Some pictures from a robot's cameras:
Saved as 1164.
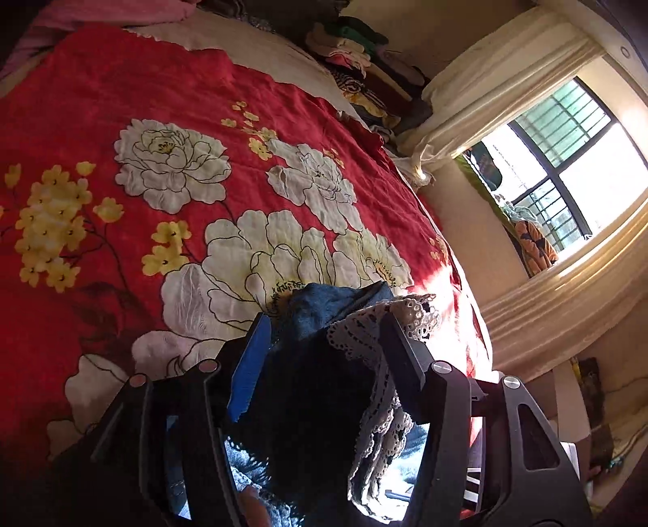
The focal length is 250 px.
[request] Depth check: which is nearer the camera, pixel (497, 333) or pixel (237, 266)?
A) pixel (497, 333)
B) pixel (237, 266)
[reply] B
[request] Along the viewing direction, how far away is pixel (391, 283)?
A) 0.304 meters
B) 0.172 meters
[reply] A
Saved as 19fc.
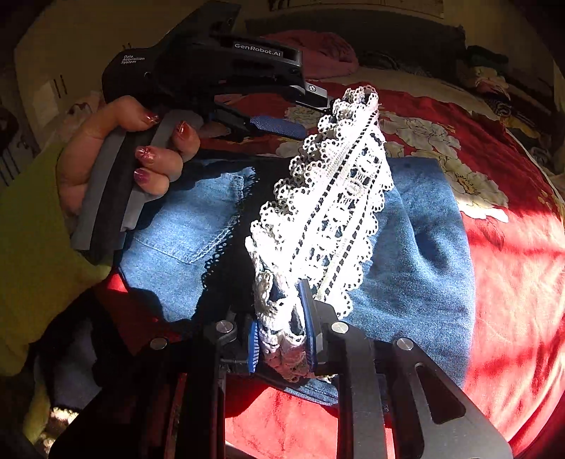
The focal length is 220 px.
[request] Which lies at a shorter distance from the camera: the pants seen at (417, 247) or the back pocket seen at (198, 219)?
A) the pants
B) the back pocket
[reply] A
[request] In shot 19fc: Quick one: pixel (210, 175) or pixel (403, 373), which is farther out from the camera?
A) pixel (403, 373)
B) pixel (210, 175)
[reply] B
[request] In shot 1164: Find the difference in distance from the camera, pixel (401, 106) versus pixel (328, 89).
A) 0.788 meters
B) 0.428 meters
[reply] A
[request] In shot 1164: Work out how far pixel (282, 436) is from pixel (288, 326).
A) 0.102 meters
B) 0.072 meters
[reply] B
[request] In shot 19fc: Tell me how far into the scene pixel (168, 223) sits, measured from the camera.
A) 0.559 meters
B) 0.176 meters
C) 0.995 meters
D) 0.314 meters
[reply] B
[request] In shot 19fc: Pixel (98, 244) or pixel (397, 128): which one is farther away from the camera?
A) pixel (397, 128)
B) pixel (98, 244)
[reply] A
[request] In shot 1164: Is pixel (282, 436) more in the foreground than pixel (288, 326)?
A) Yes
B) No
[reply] A
